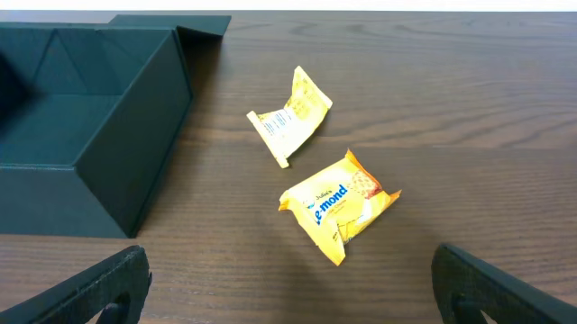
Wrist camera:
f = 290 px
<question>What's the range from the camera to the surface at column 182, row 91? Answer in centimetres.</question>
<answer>30</answer>
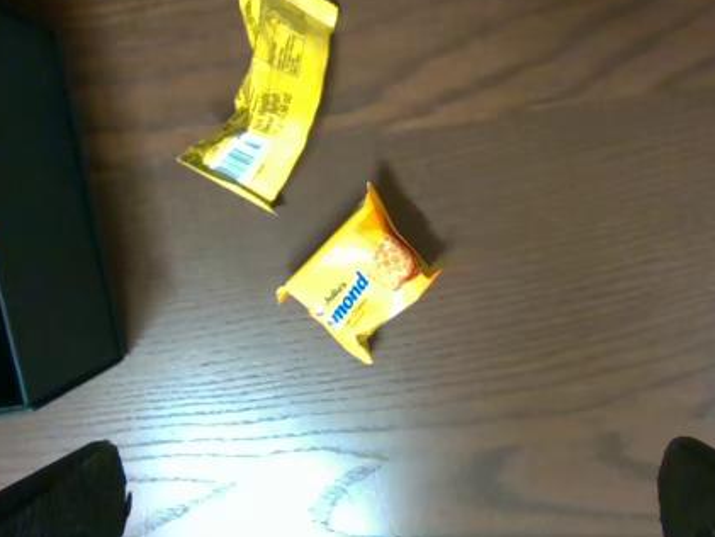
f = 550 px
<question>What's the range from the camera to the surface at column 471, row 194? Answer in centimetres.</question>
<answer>29</answer>
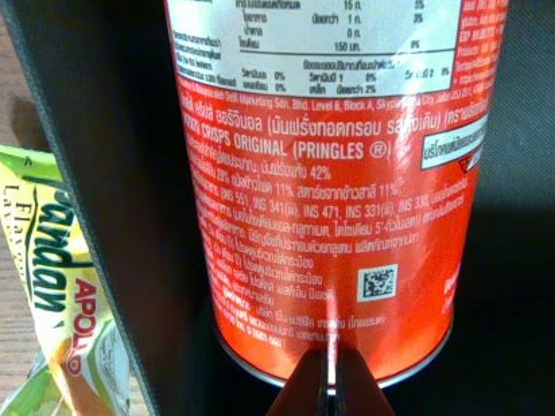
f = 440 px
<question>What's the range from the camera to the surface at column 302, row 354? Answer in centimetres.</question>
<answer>9</answer>
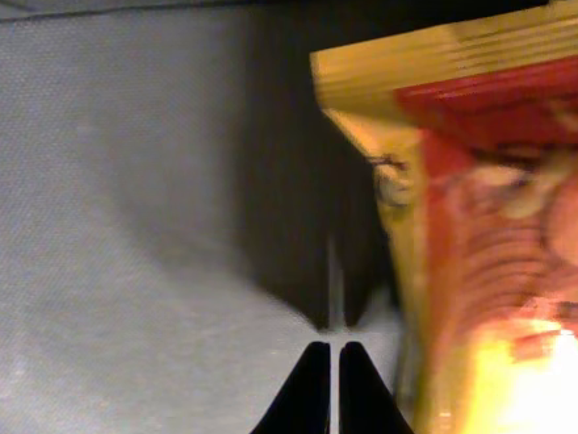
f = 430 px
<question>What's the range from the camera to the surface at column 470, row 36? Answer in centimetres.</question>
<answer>8</answer>
